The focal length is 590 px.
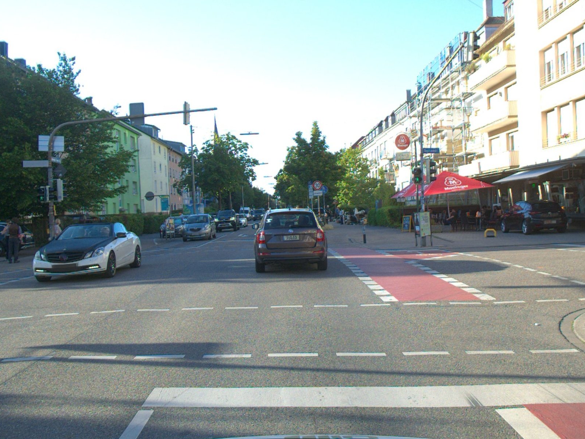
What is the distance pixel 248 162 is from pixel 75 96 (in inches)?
1521

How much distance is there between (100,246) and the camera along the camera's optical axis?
577 inches

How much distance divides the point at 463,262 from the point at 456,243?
7933 millimetres

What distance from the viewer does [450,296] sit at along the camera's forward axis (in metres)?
9.62

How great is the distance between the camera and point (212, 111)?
24509mm

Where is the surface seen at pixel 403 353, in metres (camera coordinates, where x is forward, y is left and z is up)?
(6.17, -1.16, -1.33)

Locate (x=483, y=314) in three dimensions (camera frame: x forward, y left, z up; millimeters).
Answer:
(8167, -2646, -1256)

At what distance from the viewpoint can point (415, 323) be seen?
764cm

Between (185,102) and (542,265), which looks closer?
(542,265)

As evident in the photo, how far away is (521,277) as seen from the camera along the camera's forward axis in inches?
446

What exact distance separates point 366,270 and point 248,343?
7.14 m

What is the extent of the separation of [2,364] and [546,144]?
27370mm

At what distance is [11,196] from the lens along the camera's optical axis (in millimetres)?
30848

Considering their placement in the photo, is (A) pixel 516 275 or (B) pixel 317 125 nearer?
(A) pixel 516 275

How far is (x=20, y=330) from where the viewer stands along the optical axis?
8.08m

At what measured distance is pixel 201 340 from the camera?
684 cm

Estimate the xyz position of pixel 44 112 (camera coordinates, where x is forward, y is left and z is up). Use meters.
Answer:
(31.05, 12.97, 5.36)

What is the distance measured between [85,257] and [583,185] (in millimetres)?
21366

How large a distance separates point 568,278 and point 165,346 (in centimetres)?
807

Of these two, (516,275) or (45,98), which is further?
(45,98)

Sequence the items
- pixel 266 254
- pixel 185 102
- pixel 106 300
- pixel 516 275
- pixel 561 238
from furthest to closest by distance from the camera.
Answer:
pixel 185 102
pixel 561 238
pixel 266 254
pixel 516 275
pixel 106 300

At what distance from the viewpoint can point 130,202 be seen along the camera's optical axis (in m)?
72.9

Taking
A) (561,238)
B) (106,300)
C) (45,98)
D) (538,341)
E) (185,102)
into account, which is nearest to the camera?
(538,341)
